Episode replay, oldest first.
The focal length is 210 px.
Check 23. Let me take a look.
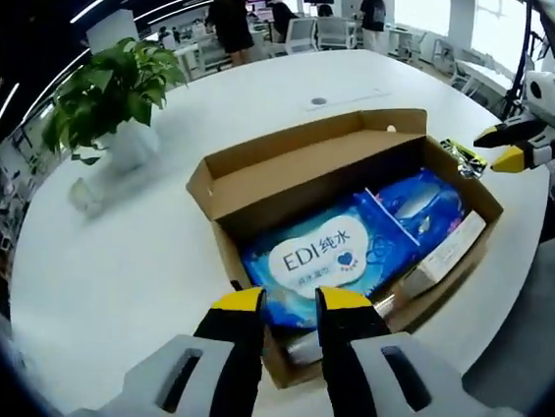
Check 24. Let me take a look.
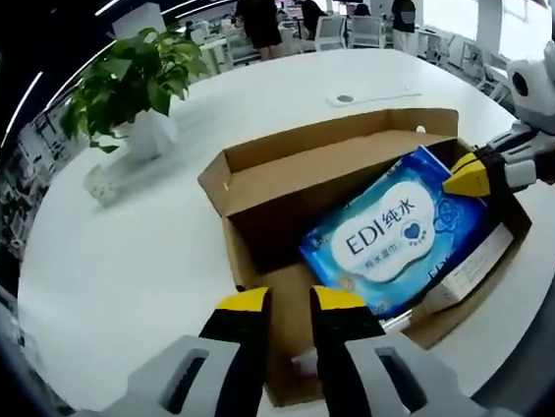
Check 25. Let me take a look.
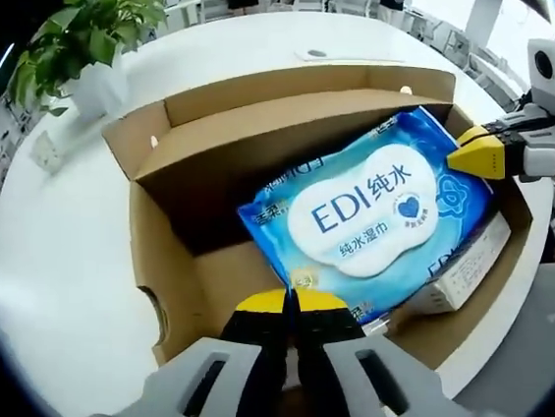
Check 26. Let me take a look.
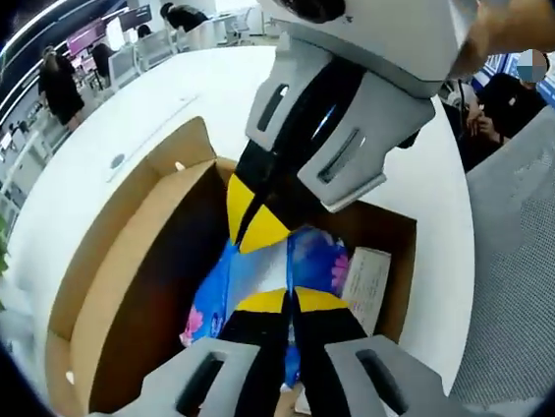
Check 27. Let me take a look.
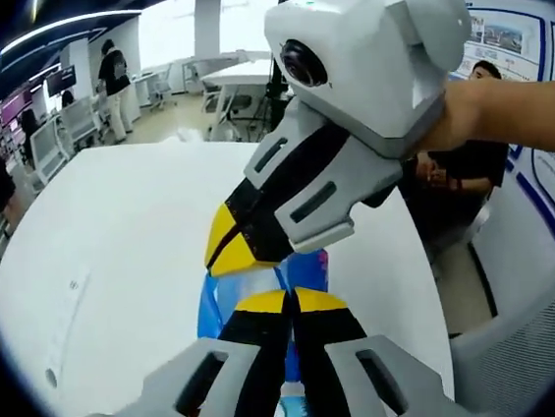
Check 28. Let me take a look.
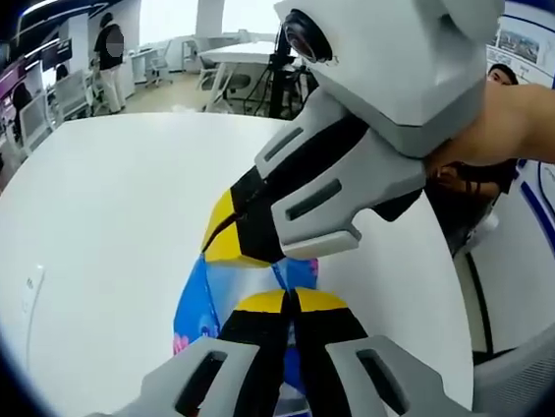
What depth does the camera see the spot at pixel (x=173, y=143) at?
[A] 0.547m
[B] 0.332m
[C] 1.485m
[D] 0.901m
B
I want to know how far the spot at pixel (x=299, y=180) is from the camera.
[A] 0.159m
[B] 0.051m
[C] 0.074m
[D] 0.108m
D
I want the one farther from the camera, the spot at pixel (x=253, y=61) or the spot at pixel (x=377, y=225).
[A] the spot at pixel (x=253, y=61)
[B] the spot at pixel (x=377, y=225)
A
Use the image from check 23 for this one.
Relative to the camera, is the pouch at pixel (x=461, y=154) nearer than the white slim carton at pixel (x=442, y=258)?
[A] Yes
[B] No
B
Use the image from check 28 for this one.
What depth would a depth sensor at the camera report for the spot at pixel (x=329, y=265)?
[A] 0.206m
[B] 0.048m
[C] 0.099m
A
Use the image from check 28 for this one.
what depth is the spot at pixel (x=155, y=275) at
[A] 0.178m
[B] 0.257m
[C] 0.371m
A
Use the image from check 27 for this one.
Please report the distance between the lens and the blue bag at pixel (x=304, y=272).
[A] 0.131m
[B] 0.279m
A
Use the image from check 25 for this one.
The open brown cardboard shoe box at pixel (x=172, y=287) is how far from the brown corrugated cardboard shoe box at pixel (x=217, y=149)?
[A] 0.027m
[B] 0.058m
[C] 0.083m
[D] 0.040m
C
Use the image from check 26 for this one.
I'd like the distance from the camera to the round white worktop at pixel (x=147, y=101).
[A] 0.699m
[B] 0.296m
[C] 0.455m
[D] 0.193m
C
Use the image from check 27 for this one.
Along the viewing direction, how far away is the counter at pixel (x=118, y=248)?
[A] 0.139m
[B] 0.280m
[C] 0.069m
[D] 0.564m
B
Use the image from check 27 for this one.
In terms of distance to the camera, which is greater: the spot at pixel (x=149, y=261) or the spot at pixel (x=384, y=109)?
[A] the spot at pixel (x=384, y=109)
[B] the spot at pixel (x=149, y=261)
B
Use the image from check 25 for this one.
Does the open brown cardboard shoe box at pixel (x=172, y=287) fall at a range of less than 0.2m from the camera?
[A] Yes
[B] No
A
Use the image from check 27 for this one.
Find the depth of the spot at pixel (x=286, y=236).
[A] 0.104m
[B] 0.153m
A
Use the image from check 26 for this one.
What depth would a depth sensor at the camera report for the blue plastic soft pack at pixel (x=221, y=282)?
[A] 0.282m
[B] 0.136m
B
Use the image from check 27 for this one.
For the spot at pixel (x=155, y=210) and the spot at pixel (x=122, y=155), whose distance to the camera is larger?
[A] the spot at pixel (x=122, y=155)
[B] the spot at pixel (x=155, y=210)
A
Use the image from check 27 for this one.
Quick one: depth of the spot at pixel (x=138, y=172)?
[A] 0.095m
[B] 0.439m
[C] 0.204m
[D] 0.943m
B
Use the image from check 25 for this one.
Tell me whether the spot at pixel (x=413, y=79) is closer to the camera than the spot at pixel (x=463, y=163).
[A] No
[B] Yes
A
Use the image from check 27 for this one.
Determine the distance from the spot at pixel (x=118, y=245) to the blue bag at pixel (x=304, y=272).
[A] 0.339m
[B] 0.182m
A
